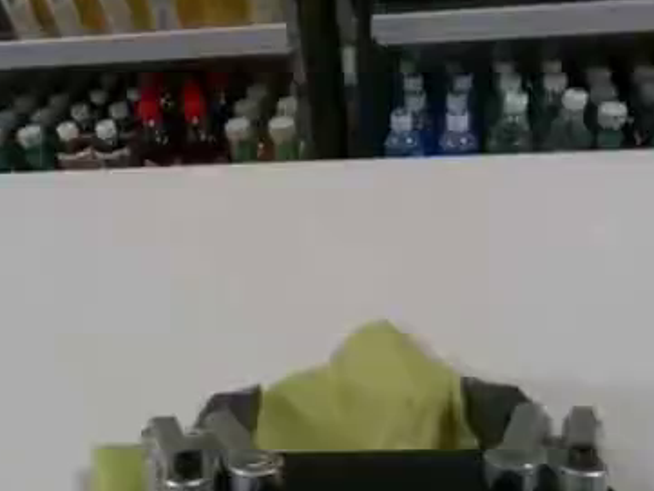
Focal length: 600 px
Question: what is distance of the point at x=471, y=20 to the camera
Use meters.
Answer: 0.782

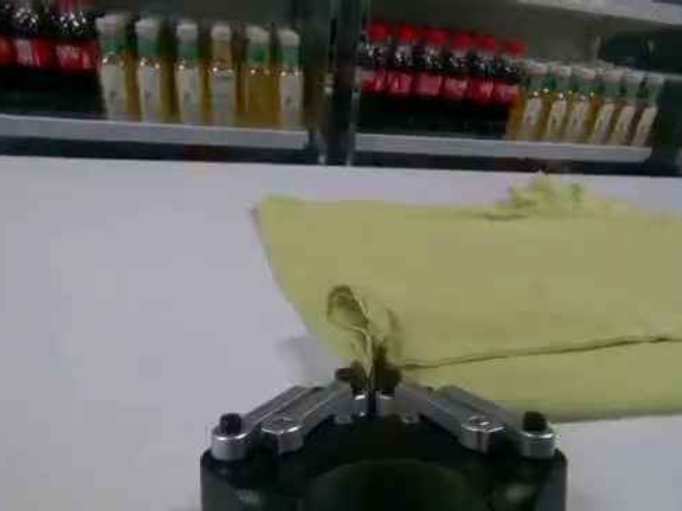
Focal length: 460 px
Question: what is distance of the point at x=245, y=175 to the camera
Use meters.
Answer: 0.513

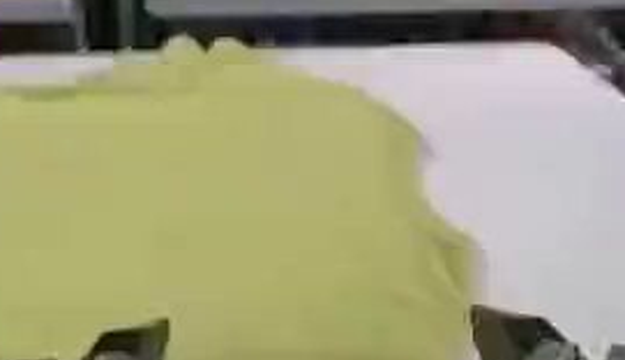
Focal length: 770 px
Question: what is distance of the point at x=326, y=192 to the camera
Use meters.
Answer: 0.416

